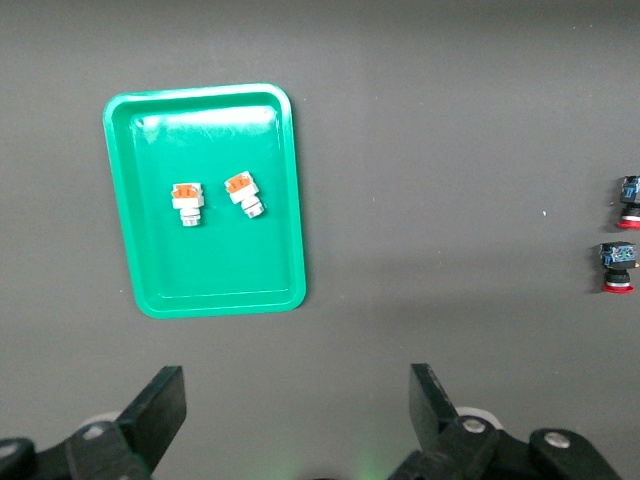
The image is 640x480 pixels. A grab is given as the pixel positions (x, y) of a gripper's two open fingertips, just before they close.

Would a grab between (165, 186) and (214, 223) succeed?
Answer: Yes

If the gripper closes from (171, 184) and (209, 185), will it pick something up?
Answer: Yes

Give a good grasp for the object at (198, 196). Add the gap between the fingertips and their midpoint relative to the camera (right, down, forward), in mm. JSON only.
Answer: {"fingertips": [[167, 211], [219, 194]], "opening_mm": 84, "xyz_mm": [-195, -62, 581]}

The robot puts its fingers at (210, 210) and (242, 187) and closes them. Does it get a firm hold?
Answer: No

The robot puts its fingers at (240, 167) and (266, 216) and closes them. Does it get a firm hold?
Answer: Yes

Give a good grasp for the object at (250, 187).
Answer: [[230, 203], [265, 186]]

